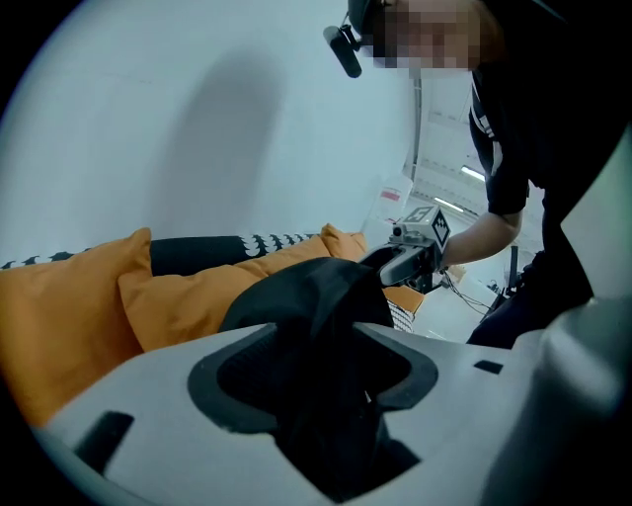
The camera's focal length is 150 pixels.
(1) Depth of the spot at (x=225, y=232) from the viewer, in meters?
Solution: Approximately 0.356 m
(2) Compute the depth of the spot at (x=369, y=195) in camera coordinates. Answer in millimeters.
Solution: Approximately 1171 mm
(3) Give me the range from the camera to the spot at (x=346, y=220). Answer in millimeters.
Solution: Approximately 973 mm
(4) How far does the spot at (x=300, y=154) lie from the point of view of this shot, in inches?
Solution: Approximately 17.1 in
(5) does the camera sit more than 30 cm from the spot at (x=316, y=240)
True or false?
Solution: True
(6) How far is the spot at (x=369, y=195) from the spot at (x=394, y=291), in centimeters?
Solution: Approximately 79.2 cm
